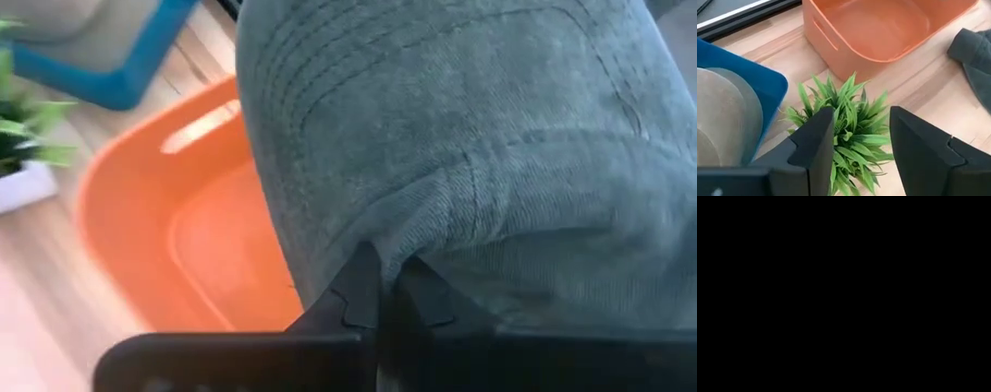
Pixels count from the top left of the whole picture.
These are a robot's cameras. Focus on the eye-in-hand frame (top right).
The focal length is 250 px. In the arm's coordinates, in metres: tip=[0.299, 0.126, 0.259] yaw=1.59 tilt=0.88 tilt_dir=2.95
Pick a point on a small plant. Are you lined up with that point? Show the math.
Small plant: pixel (842, 127)
Where the gripper would land if lowered straight down: (799, 185)
Gap right in the picture: about 0.026 m
Gap up in the picture: about 0.042 m
Picture right, in the arm's axes = (cos(yaw), sin(yaw)) = (cos(1.59), sin(1.59)) = (-0.019, 1.000)
Picture up, in the arm's axes = (-sin(yaw), cos(yaw)) = (-1.000, -0.019)
Move = gap right * picture right + gap up * picture up = 0.026 * (-0.019, 1.000) + 0.042 * (-1.000, -0.019) = (-0.042, 0.025) m
Target = tip + move = (0.299, 0.126) + (-0.042, 0.025) = (0.257, 0.151) m
Length of the move = sqrt((-0.042)^2 + 0.025^2) = 0.049 m
Lined up (within 0.02 m)? 0.049 >= 0.02, so no
